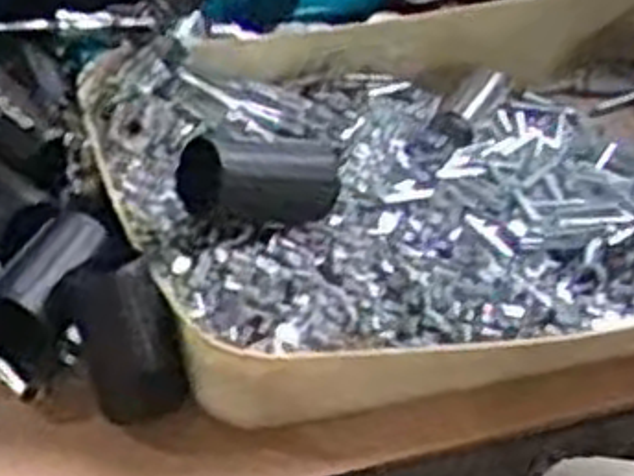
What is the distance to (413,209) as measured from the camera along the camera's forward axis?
22.79 inches

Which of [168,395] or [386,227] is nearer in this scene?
[168,395]

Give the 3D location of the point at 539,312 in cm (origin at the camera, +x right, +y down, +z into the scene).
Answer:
(8.9, 3.0, 52.5)

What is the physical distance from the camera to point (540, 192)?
598 mm

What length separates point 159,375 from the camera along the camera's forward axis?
20.01 inches

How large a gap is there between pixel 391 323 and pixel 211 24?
204 millimetres

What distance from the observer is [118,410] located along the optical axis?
0.51 metres

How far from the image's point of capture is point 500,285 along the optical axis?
1.770 feet

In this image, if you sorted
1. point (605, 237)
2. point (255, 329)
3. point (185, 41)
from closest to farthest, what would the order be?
1. point (255, 329)
2. point (605, 237)
3. point (185, 41)

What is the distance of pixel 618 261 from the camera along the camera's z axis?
55.4cm

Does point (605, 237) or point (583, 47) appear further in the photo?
point (583, 47)

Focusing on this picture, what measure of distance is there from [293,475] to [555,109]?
10.63 inches

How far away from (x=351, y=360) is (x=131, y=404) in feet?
0.29

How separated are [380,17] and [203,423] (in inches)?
9.83

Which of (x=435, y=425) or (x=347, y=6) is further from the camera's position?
(x=347, y=6)

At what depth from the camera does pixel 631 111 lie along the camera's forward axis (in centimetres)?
68.7

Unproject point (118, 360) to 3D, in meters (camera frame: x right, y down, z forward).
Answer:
(-0.077, 0.048, 0.510)

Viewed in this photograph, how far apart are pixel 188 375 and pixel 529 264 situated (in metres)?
0.15

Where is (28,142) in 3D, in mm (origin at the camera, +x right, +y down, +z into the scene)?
(-125, -41, 573)

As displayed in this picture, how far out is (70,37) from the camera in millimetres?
628

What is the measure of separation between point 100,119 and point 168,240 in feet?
0.33

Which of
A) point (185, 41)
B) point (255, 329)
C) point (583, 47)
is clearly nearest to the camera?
point (255, 329)

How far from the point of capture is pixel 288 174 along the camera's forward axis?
21.21 inches
